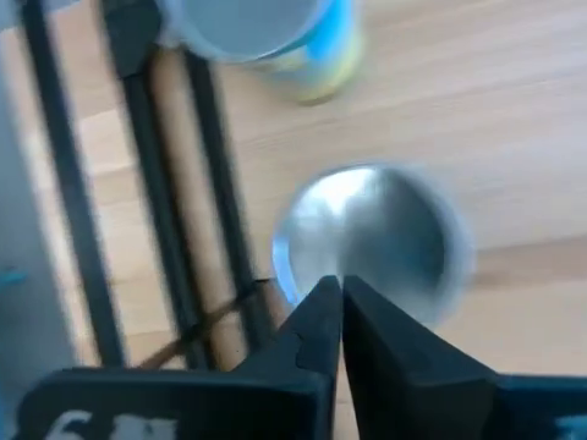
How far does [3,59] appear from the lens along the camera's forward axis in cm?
34.5

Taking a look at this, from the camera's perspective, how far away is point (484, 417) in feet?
0.122

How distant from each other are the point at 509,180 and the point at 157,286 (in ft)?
0.891

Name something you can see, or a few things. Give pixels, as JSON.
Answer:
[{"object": "blue-labelled can", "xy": [368, 245]}]

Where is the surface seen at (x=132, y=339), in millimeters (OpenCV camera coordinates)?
(-140, 104, 345)

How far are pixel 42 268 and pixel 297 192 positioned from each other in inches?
61.18

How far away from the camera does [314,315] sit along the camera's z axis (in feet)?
0.257

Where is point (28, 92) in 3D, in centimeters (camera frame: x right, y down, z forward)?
(-22.8, -11.0, 34.3)

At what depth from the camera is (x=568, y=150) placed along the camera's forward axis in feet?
0.674

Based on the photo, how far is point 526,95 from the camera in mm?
207

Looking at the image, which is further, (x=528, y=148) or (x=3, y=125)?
(x=3, y=125)

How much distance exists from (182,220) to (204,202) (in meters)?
0.024

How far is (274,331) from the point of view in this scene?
305 mm

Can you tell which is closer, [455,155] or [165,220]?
[455,155]

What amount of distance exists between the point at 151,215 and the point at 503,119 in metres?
0.246

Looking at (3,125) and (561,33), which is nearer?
(561,33)

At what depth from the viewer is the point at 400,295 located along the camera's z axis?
0.144m

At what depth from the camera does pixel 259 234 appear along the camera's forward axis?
255 mm
